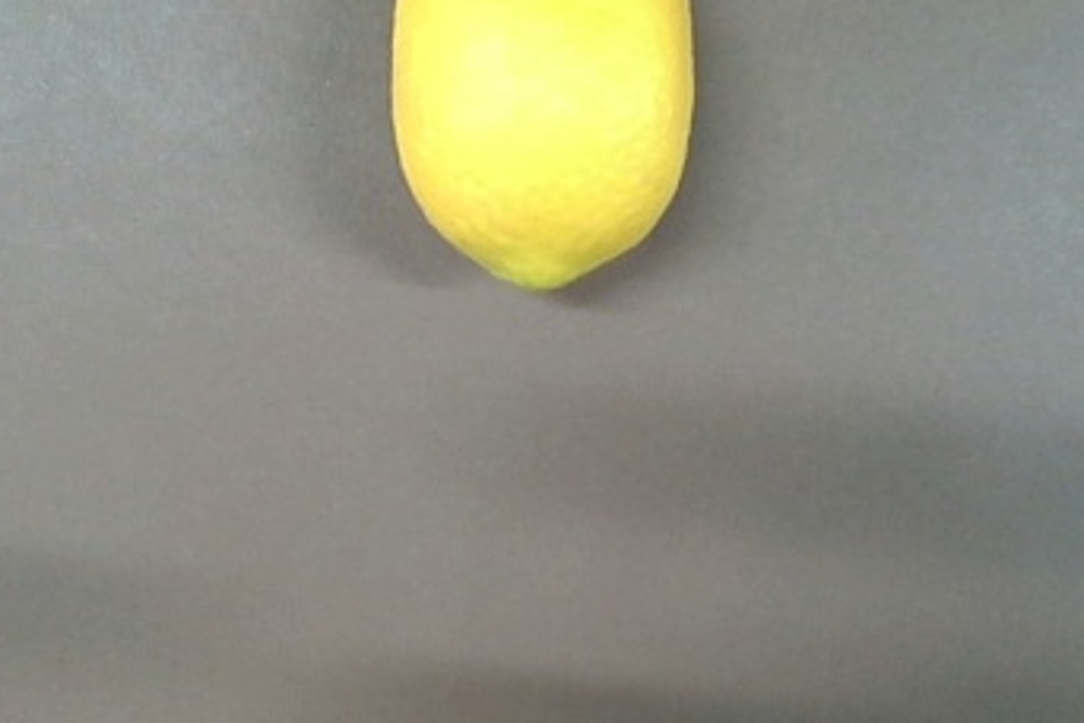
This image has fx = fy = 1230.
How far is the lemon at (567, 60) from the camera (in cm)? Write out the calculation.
True size ≈ 5.7 cm
Edges: (394, 60), (692, 60)
Size in pixels = 692 − 394 = 298 px
Depth = focal length × true size ÷ size in pixels = 1230 × 5.7 ÷ 298 = 23.5 cm
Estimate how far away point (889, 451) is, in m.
0.296
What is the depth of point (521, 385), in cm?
29.7
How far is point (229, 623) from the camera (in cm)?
30.9
